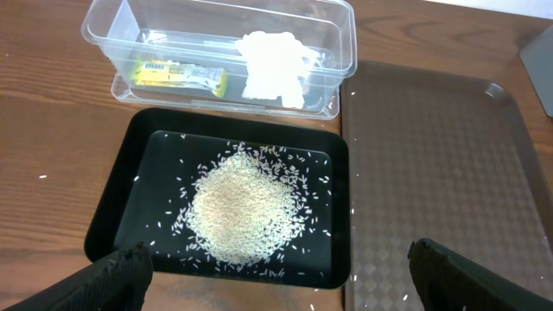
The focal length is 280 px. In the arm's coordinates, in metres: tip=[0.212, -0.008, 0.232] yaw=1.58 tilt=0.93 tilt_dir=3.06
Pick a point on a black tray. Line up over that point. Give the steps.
Black tray: pixel (121, 190)
Spot straight below the gripper: (247, 285)
Gap right in the picture ≈ -0.153 m
Gap up in the picture ≈ 0.096 m
Picture right, in the arm's axes = (cos(yaw), sin(yaw)) = (cos(1.58), sin(1.58)) = (-0.009, 1.000)
Picture up, in the arm's axes = (-sin(yaw), cos(yaw)) = (-1.000, -0.009)
Move = gap right × picture right + gap up × picture up = -0.153 × (-0.009, 1.000) + 0.096 × (-1.000, -0.009) = (-0.095, -0.154) m
Goal = tip + move = (0.212, -0.008) + (-0.095, -0.154) = (0.117, -0.162) m
Distance to move = √((-0.095)² + (-0.154)²) = 0.181 m
Already lined up (within 0.02 m)? 0.181 ≥ 0.02, so no
